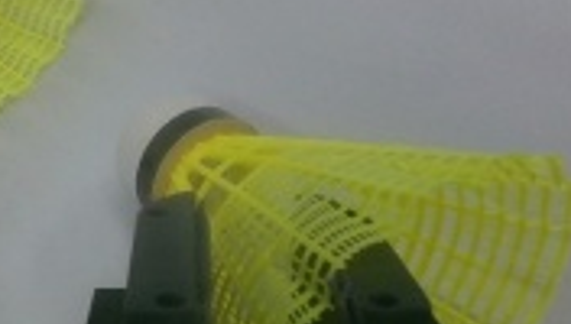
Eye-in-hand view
foreground pick, point x=206, y=95 vs point x=170, y=153:
point x=170, y=153
farthest of point x=11, y=89 and point x=543, y=283:
point x=11, y=89
closer: point x=416, y=79 or point x=449, y=244:
point x=449, y=244
point x=66, y=280 depth from viewpoint:
14 cm
